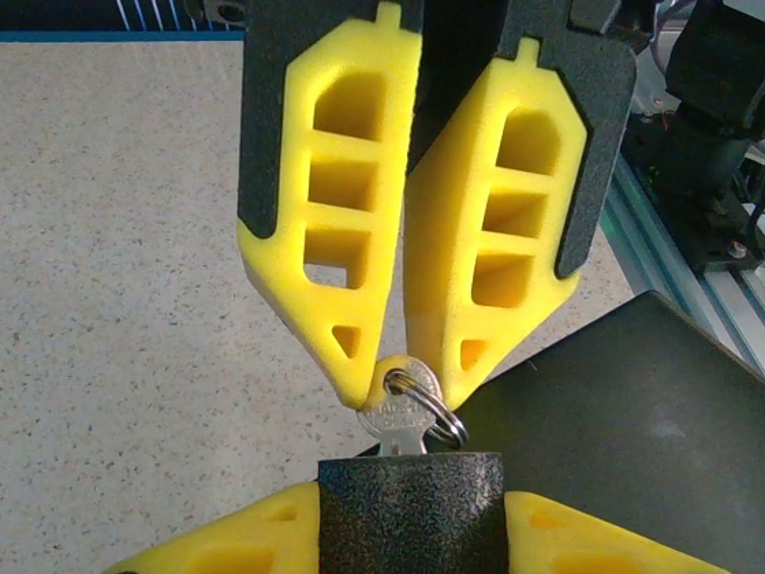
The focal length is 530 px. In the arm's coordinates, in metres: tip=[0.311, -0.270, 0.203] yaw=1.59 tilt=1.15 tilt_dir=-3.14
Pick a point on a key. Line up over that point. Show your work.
Key: pixel (400, 428)
Going straight down, the gripper lands at: (414, 522)
Offset right in the picture: about -0.003 m
Offset up in the picture: about 0.015 m
Picture right, in the arm's axes = (cos(yaw), sin(yaw)) = (cos(1.59), sin(1.59)) = (-0.019, 1.000)
Picture up, in the arm's axes = (-sin(yaw), cos(yaw)) = (-1.000, -0.019)
Move = offset right * picture right + offset up * picture up = -0.003 * (-0.019, 1.000) + 0.015 * (-1.000, -0.019) = (-0.015, -0.003) m
Goal = tip + move = (0.311, -0.270) + (-0.015, -0.003) = (0.296, -0.273) m
Length of the move = sqrt((-0.015)^2 + (-0.003)^2) = 0.015 m
Lined up to begin with (within 0.02 m)? 0.015 < 0.02, so yes
